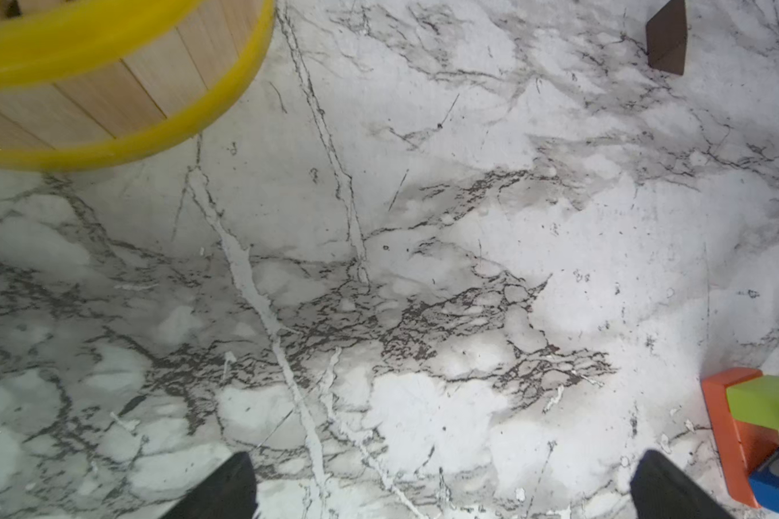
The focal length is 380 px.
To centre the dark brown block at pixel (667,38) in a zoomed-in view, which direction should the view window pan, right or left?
right
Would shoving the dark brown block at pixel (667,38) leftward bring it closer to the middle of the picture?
yes
